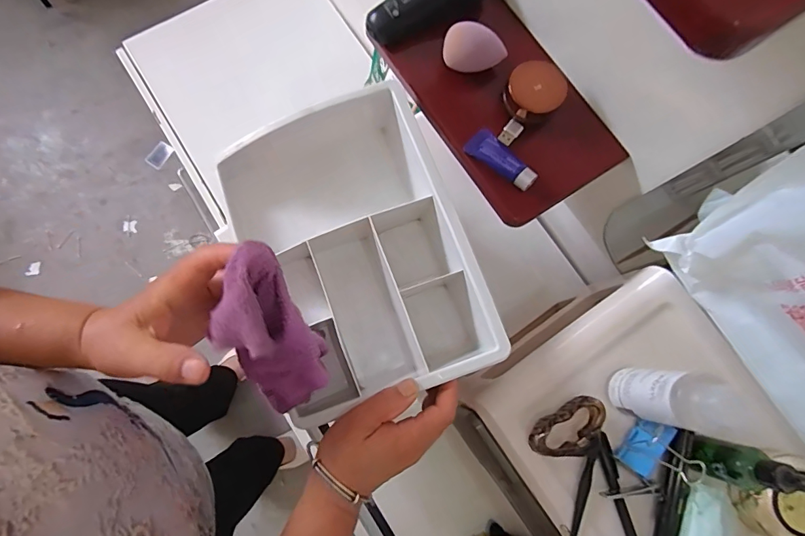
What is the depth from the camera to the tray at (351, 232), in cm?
42.1
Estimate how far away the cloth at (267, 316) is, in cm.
29.4
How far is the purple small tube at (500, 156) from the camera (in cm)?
39.8
